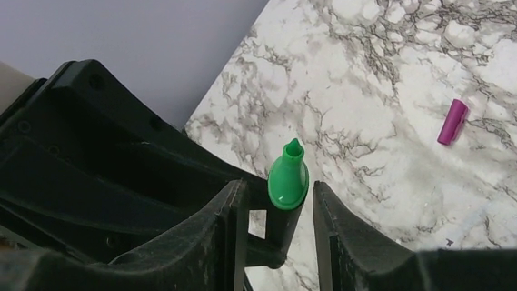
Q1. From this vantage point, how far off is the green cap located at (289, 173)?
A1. 14 cm

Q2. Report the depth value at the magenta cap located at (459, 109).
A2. 32 cm

